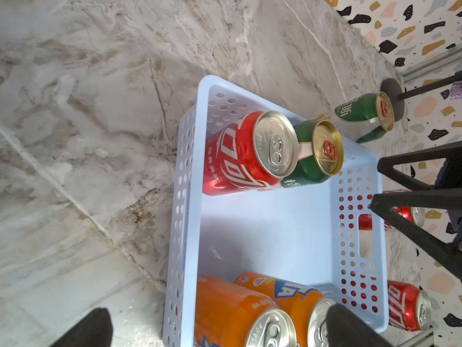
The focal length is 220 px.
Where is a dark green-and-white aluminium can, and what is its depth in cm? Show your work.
Pixel: (364, 120)
Endpoints: (355, 98), (373, 139)
Span in the image = sqrt((373 - 355)**2 + (139 - 98)**2) = 45 px
True span ~ 6.1 cm
Distance from the camera = focal length * true span / span in the image = 220 * 6.1 / 45 = 29.8 cm
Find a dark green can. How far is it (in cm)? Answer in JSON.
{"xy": [320, 161], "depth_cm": 22.2}
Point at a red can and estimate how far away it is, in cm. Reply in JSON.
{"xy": [409, 300], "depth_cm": 32.5}
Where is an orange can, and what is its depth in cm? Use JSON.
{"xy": [245, 332], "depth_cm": 15.9}
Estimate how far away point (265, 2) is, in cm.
37.0
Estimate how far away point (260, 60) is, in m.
0.351
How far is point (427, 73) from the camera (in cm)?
68.5
